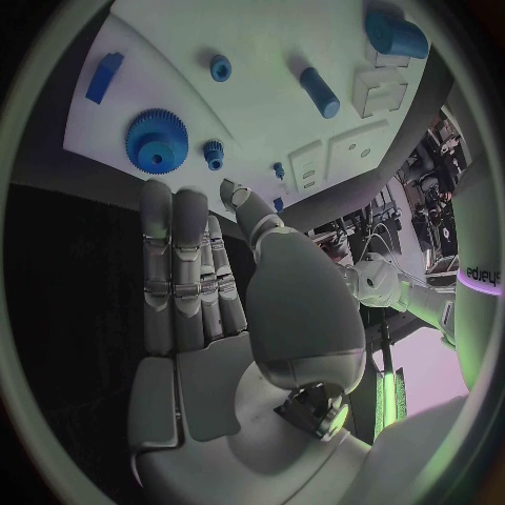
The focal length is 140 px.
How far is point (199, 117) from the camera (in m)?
0.105
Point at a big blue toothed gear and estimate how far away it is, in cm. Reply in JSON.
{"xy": [157, 140], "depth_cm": 9.0}
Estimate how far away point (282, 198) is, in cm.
30.0
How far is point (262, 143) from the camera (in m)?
0.151
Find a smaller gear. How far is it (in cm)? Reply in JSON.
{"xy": [214, 153], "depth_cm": 13.3}
